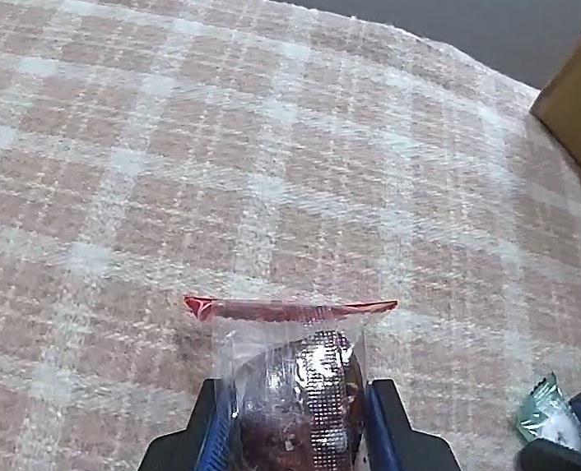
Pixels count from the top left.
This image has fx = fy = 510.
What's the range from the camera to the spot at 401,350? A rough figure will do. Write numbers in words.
six inches

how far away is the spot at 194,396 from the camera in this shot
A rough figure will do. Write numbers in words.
five inches

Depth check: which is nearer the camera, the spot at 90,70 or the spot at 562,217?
the spot at 90,70

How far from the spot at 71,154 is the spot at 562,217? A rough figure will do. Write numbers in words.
eight inches

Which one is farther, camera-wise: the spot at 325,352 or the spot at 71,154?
the spot at 71,154

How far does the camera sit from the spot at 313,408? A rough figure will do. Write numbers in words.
four inches

